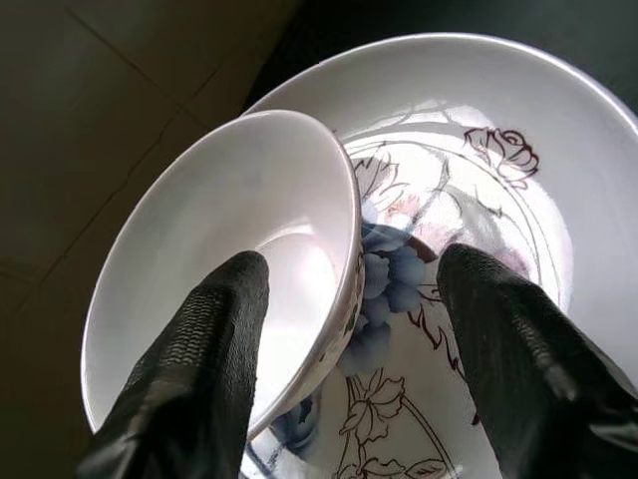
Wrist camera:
> In terms of distance to the camera, which is greater: the small bowl at <209, 215> or the surface at <212, 290>?
The small bowl at <209, 215> is further.
> Quick one: depth of the floral plate at <478, 199> in cm?
About 15.0 centimetres.
> In the actual world, the surface at <212, 290> is how far from the small bowl at <209, 215> in cm?
About 11.8 centimetres.
> depth from camera for the surface at <519, 345>
I need it in cm.
It's roughly 6.6 centimetres from the lens.
> From the camera, how far is the surface at <264, 295> in cm?
It's about 10.2 centimetres away.
